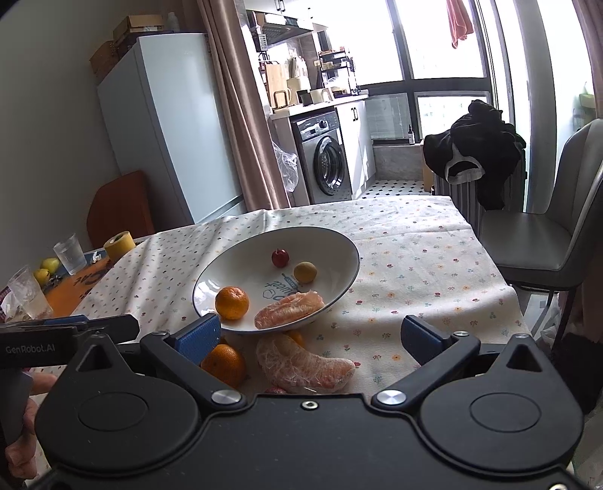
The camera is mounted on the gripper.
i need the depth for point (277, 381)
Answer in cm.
22 cm
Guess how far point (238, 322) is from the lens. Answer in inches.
12 in
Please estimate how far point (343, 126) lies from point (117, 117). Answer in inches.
66 in
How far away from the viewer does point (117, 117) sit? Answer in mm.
1011 mm
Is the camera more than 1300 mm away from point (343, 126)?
yes
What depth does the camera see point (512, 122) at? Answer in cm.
135 cm
